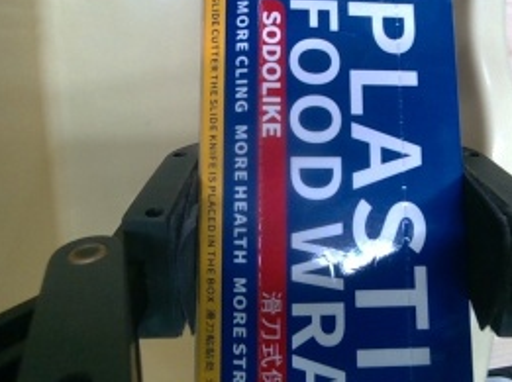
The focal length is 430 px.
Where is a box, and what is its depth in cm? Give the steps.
Position in the image: (334, 304)
Edges: (203, 146), (460, 146)
Size in the image = 460 - 203 = 257 px
Physical size ~ 5.1 cm
Distance from the camera = focal length * physical size / size in the image = 430 * 5.1 / 257 = 8.5 cm
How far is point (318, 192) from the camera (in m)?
0.082
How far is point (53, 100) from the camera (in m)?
0.216
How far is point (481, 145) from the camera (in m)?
0.085
